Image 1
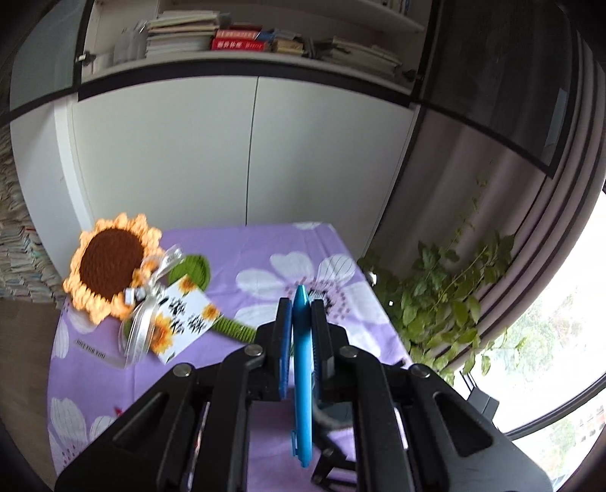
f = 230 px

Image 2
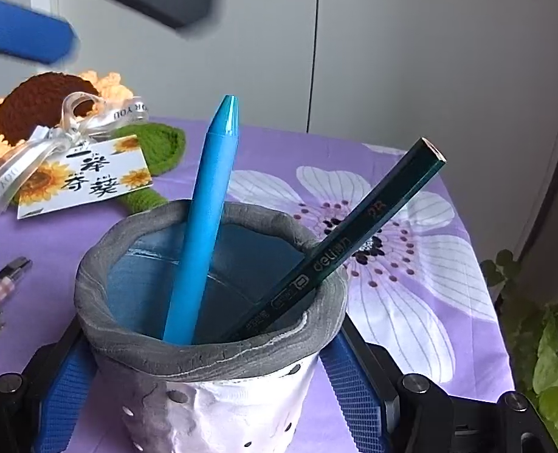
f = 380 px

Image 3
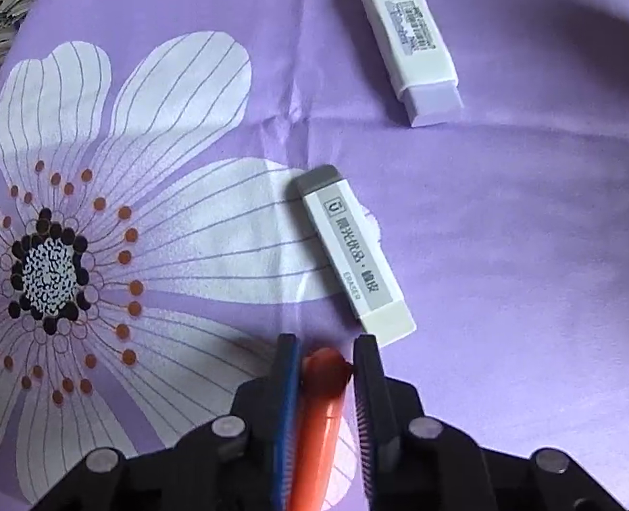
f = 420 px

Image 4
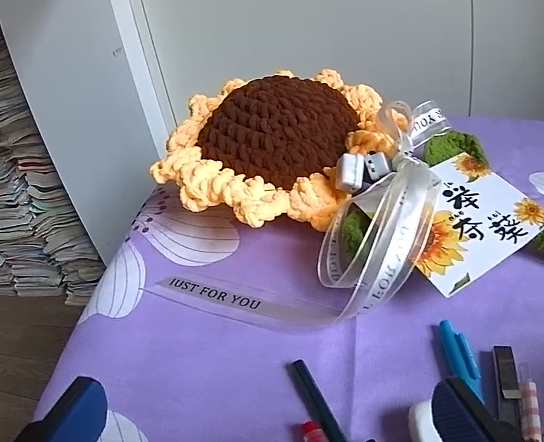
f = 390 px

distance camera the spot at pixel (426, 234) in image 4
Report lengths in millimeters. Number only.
203
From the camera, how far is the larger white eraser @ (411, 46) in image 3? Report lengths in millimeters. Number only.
139
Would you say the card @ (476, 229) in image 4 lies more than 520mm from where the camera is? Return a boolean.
False
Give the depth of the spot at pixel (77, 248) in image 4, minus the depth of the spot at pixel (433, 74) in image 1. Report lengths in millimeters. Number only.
416
